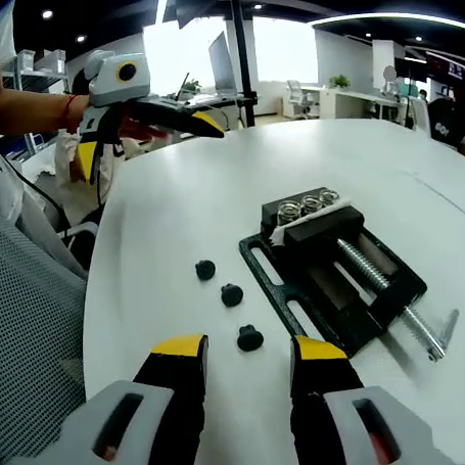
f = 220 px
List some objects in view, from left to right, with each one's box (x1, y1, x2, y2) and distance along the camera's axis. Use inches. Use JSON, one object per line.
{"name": "black knob", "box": [119, 63, 137, 82], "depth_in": 6.8}
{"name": "green potted plant", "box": [182, 80, 201, 95], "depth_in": 98.1}
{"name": "black knob", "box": [195, 260, 216, 280], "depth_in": 7.7}
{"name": "computer monitor", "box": [208, 32, 237, 94], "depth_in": 25.0}
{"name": "black knob", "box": [221, 283, 243, 308], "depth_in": 6.8}
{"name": "black knob", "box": [237, 325, 264, 352], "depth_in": 5.5}
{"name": "metal spring", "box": [277, 200, 301, 226], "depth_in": 7.4}
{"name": "white office chair", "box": [287, 80, 316, 120], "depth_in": 140.2}
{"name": "white desk", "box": [301, 85, 400, 119], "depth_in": 118.1}
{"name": "metal spring", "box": [301, 195, 323, 215], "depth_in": 7.6}
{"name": "metal spring", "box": [319, 189, 339, 206], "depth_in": 7.6}
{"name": "green potted plant", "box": [329, 75, 350, 89], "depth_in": 120.5}

